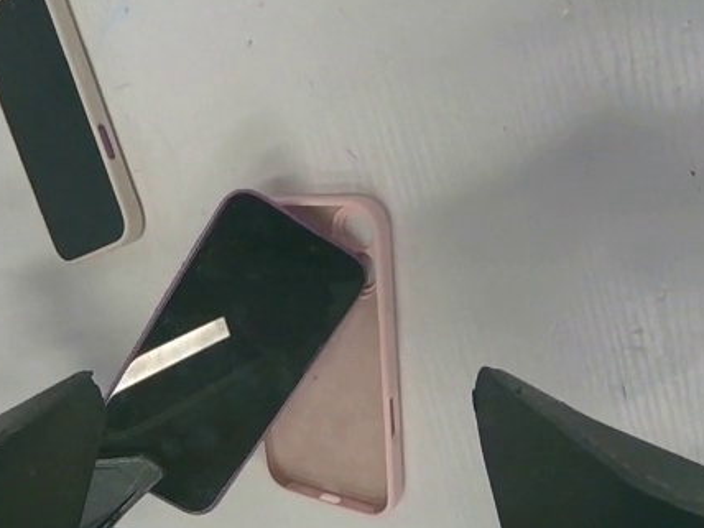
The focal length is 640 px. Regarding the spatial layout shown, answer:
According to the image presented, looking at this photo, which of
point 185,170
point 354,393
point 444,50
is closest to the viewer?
point 444,50

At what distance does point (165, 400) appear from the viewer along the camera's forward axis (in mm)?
270

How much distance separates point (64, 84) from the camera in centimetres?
32.9

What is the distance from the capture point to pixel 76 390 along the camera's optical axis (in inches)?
4.85

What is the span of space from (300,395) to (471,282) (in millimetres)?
108

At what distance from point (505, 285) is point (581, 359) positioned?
0.038 m

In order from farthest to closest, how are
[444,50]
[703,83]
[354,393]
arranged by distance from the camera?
1. [354,393]
2. [444,50]
3. [703,83]

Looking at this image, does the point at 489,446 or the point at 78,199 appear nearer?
the point at 489,446

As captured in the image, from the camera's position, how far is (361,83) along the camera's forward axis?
10.20 inches

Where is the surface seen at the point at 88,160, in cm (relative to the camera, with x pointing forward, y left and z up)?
(33.3, 14.0, 5.5)

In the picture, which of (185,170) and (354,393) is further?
(185,170)

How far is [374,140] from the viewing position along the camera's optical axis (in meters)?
0.262

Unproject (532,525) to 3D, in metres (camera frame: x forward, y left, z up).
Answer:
(0.114, -0.032, -0.046)

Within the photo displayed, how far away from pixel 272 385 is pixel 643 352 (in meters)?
0.144

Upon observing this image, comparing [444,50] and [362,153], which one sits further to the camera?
[362,153]

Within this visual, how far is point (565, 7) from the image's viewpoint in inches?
8.60

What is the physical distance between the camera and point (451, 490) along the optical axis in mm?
282

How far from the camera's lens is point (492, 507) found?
274mm

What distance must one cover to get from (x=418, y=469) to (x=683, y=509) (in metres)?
0.227

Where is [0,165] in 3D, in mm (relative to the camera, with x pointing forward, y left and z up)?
(391, 223, 63)

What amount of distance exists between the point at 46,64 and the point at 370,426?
252 millimetres

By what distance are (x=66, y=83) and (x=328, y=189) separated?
0.160 meters

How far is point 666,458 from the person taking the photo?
0.093 meters
